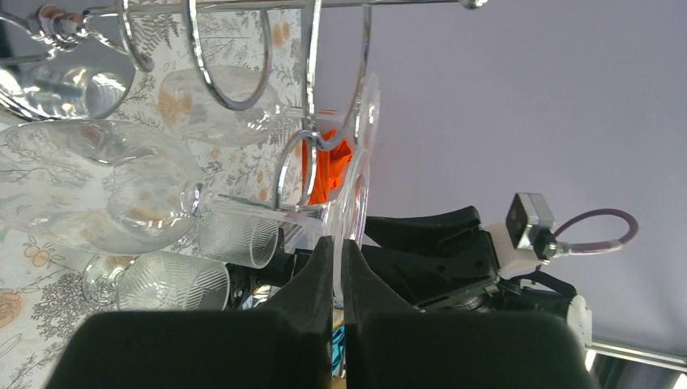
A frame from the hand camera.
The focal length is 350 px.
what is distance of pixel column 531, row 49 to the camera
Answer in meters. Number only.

0.683

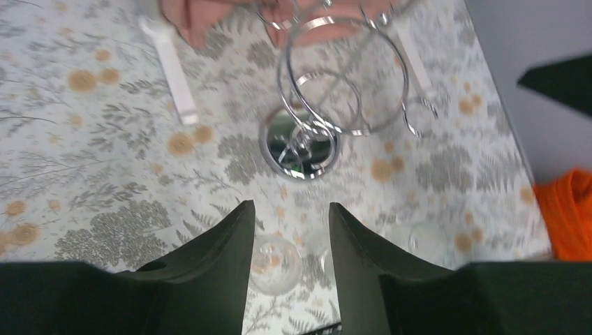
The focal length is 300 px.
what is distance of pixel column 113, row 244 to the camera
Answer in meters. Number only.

0.434

